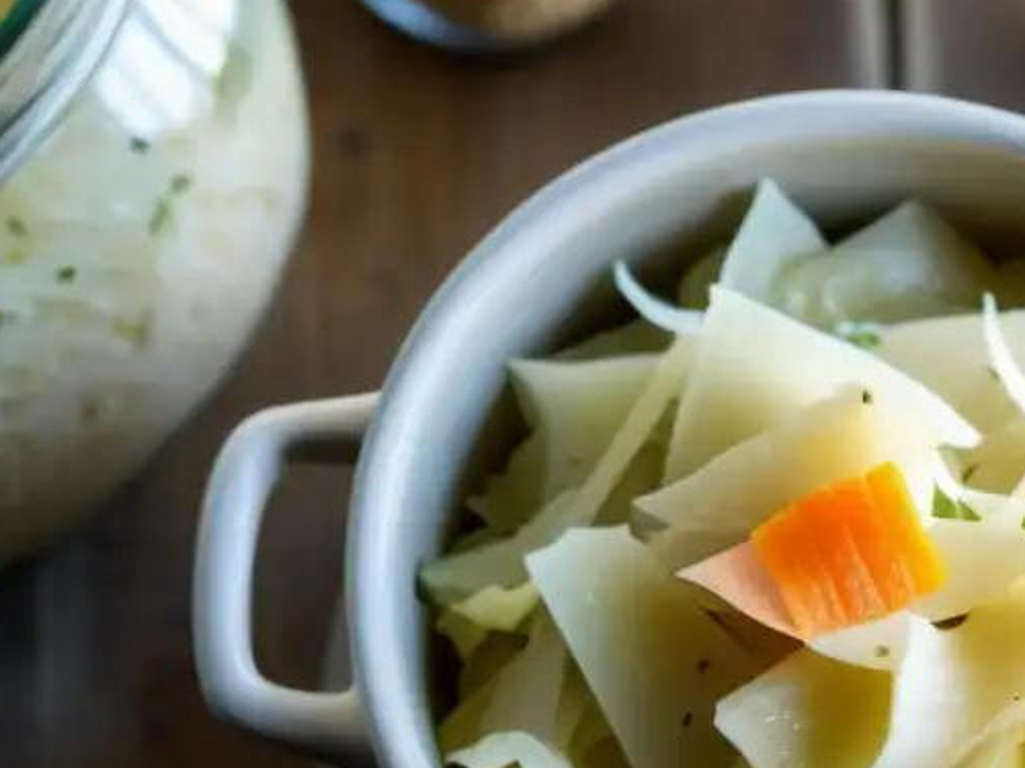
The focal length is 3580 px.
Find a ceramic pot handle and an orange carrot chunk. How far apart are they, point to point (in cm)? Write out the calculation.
Ceramic pot handle: at (234, 580), depth ≈ 51.8 cm
Orange carrot chunk: at (849, 553), depth ≈ 48.6 cm
Offset in the image plane ≈ 8.9 cm
Depth offset = 51.8 − 48.6 = 3.2 cm
Straight-line distance = √(offset in the image plane² + depth offset²) = √(8.9² + 3.2²) = 9.5 cm
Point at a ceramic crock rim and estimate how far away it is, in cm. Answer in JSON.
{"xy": [411, 701], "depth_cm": 50.1}
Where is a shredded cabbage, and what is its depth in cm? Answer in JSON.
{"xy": [913, 715], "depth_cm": 48.3}
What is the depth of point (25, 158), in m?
0.543
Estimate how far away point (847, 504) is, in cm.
48.8
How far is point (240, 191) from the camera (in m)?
0.585
